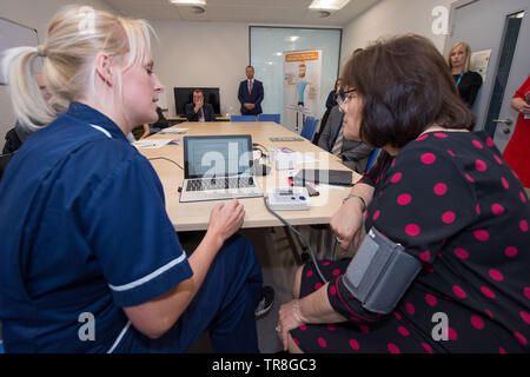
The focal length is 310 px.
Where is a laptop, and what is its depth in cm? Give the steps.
Position in the image: (218, 169)
Endpoints: (184, 169), (253, 167)
Size in pixels = √((253 − 184)² + (169 − 167)²) = 69 px
True size ≈ 27.7 cm
Depth = focal length × true size / size in pixels = 310 × 27.7 / 69 = 124.4 cm
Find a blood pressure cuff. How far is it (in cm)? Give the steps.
Position in the image: (381, 272)
Endpoints: (371, 311), (388, 238)
Size in pixels = √((388 − 371)² + (311 − 238)²) = 75 px
True size ≈ 16.5 cm
Depth = focal length × true size / size in pixels = 310 × 16.5 / 75 = 68.2 cm
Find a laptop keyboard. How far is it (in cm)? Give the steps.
Position in the image: (220, 183)
Endpoints: (186, 186), (253, 182)
Size in pixels = √((253 − 186)² + (186 − 182)²) = 67 px
True size ≈ 26.1 cm
Depth = focal length × true size / size in pixels = 310 × 26.1 / 67 = 120.8 cm
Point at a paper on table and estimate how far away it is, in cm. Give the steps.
Position in the image: (295, 157)
Endpoints: (275, 154), (317, 159)
Size in pixels = √((317 − 275)² + (159 − 154)²) = 42 px
True size ≈ 23.1 cm
Depth = focal length × true size / size in pixels = 310 × 23.1 / 42 = 170.5 cm
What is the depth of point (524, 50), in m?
2.05
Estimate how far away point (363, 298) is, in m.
0.70
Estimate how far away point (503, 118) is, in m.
2.24
